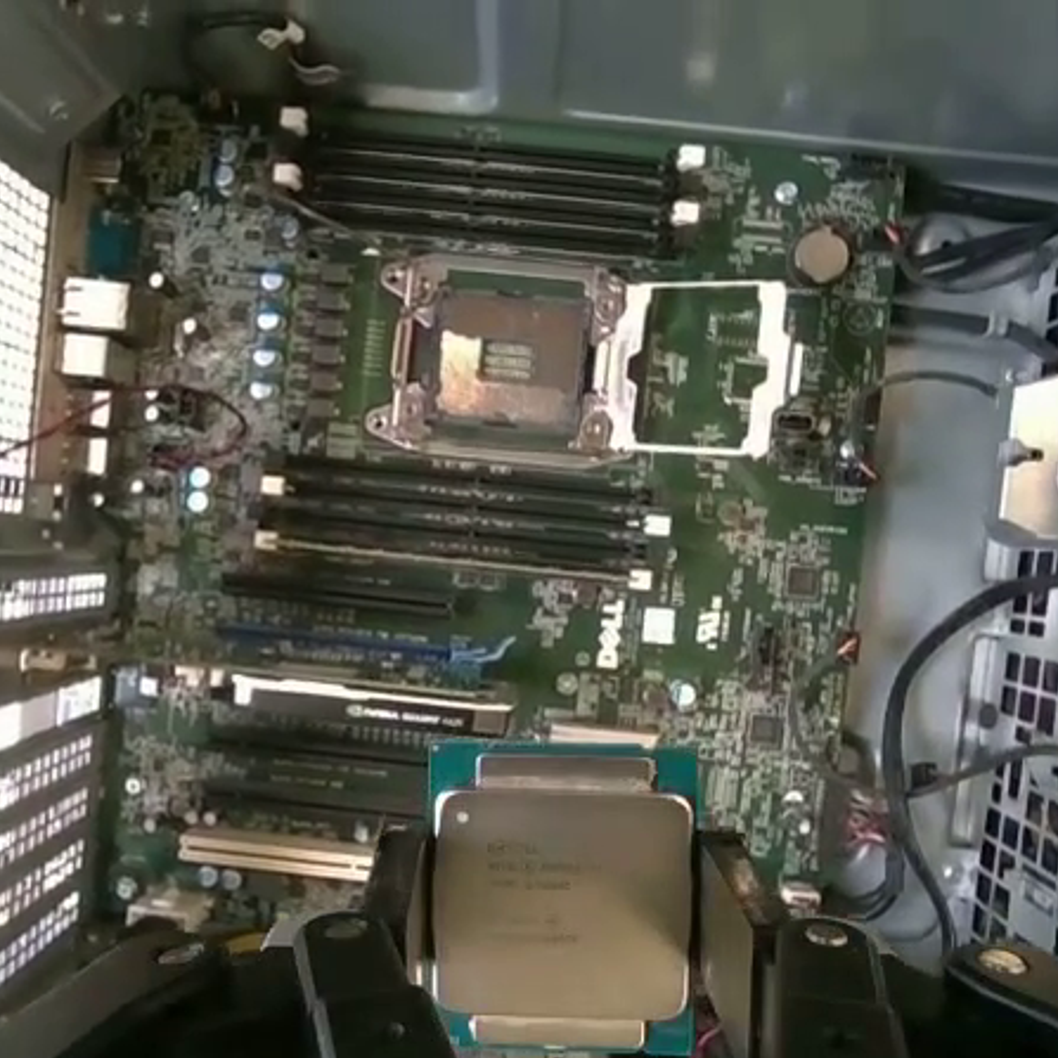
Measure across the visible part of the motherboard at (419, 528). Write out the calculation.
Physical size ≈ 29.2 cm
Opposite edges: (107, 504), (860, 564)
Apparent size = √((860 - 107)² + (564 - 504)²) = 755 px
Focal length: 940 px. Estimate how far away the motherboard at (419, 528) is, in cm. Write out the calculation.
Distance from the camera = focal length × physical size / apparent size = 940 × 29.2 / 755 = 36.4 cm
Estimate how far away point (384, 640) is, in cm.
36.2
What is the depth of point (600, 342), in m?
0.35
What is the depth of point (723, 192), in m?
0.35
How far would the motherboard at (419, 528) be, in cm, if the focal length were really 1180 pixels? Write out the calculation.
Distance from the camera = focal length × physical size / apparent size = 1180 × 29.2 / 755 = 45.6 cm
